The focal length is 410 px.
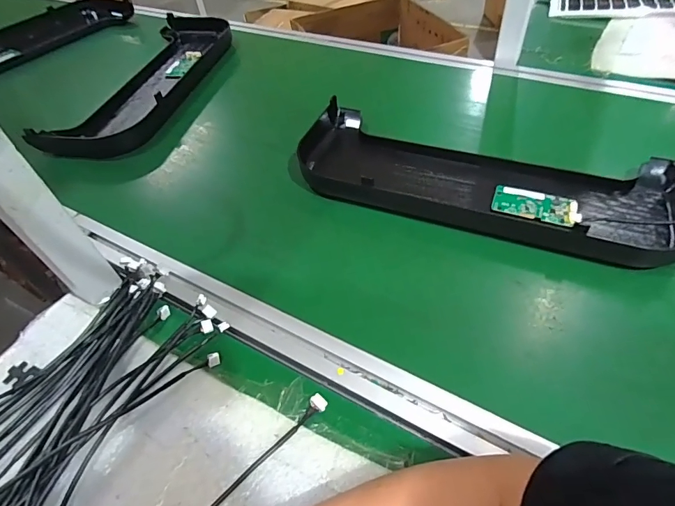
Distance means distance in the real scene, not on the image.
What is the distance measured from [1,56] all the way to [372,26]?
139.8 cm

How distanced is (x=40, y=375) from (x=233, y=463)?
0.716 ft

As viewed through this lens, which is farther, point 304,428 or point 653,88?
point 653,88

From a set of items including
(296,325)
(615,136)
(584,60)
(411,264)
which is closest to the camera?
(296,325)

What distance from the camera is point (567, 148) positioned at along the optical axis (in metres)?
0.628

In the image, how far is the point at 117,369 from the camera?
40.5cm

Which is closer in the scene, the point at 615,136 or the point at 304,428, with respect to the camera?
the point at 304,428

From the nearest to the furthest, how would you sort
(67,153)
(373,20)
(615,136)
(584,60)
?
1. (615,136)
2. (67,153)
3. (584,60)
4. (373,20)

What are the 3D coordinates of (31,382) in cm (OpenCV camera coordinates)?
(-29.5, 12.4, 39.7)

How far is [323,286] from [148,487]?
0.246 metres

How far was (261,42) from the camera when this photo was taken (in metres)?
0.890

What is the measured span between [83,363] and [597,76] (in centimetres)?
87.9

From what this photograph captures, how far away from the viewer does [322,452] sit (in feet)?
1.120

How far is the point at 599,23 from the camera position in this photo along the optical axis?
84.8 cm

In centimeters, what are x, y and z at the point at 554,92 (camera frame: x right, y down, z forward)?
(36.7, -27.3, 67.7)

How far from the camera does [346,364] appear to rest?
1.335 ft

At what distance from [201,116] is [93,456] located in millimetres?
587

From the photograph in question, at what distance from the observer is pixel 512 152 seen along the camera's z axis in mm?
646

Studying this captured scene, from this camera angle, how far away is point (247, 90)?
80.4 centimetres

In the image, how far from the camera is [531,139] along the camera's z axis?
0.652m

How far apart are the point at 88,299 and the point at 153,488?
22.7 centimetres

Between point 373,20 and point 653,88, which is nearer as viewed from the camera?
point 653,88

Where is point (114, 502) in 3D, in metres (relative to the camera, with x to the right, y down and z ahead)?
(-0.176, 0.197, 0.330)
